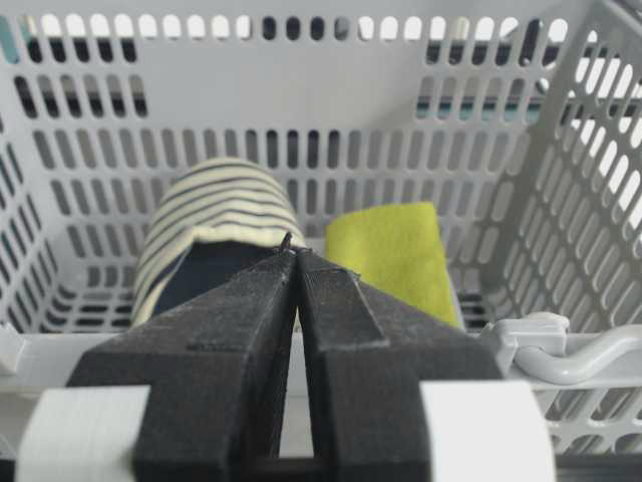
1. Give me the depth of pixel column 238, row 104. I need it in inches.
Somewhere near 18.7 in.
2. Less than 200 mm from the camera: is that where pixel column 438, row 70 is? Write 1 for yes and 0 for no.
0
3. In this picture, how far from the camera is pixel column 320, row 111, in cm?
The camera is 48.1 cm from pixel column 320, row 111.
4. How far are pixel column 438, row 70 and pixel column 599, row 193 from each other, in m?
About 0.141 m apart.
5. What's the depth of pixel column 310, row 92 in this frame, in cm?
Maybe 47.0 cm.
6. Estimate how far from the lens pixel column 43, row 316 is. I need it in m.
That's 0.527 m.
